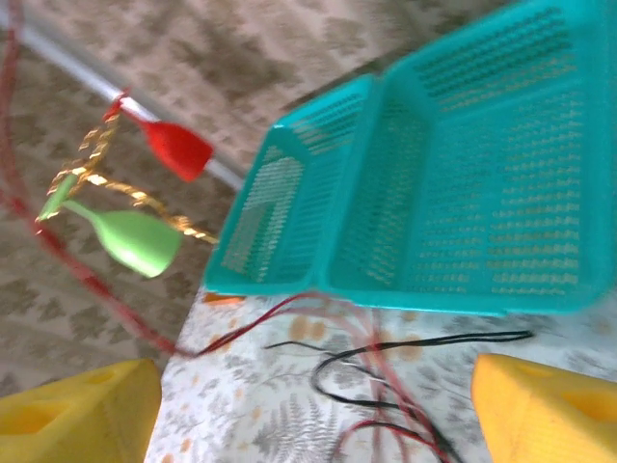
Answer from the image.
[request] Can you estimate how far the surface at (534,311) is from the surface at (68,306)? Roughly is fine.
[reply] Straight line: 79 cm.
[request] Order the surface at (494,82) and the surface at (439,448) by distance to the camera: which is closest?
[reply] Pretty sure it's the surface at (439,448).
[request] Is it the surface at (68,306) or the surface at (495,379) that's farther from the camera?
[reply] The surface at (68,306) is further away.
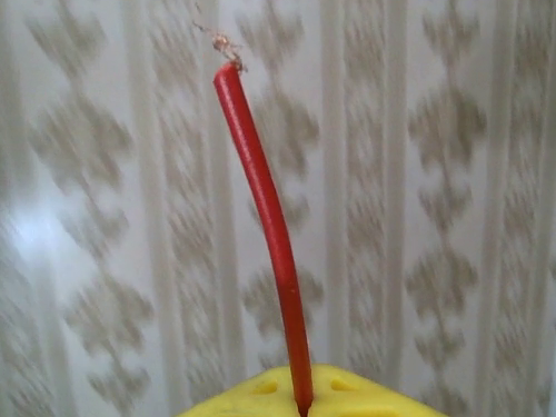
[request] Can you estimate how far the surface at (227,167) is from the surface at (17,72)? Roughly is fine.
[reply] Straight line: 16 cm.
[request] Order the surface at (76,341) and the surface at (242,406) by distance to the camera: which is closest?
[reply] Pretty sure it's the surface at (242,406).
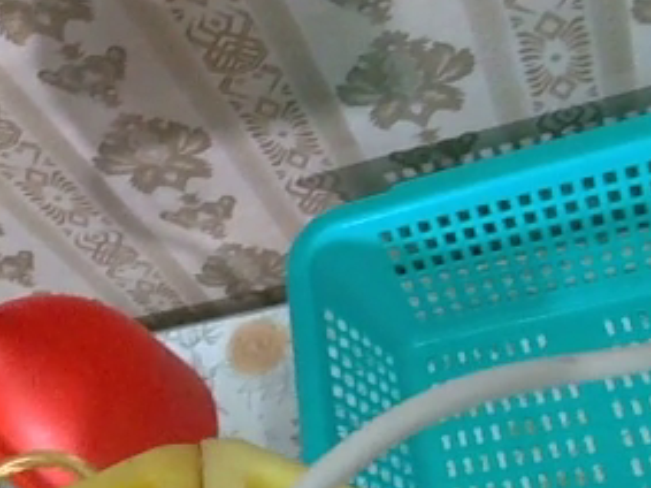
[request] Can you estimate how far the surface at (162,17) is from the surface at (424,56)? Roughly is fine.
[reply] Straight line: 13 cm.
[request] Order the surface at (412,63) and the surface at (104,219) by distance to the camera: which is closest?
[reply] Pretty sure it's the surface at (412,63).
